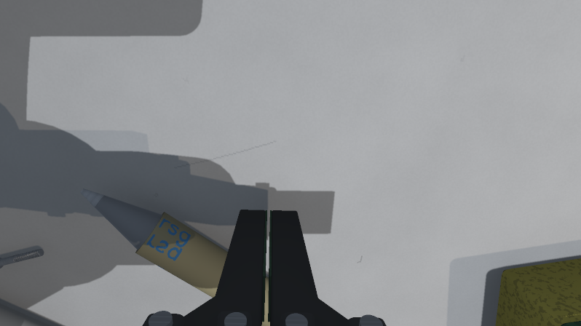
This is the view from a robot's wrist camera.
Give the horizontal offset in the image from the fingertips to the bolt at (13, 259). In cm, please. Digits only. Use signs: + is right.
-10.2
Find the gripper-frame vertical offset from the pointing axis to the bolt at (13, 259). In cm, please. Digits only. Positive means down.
+1.7
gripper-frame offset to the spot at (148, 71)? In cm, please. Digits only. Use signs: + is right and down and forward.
[-4.0, -5.4, +1.2]
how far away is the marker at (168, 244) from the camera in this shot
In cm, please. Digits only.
11.7
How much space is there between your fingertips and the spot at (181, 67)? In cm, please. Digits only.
6.4
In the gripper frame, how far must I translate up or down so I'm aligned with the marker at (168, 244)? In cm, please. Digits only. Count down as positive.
+0.3
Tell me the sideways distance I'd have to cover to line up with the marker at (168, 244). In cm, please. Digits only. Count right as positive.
-3.5
